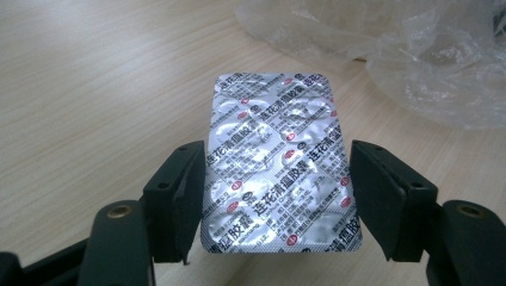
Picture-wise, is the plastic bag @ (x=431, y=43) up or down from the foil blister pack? up
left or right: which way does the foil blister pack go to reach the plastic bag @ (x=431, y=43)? right
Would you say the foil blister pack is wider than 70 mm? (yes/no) No
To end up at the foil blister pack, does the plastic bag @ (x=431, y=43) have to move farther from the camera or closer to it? closer
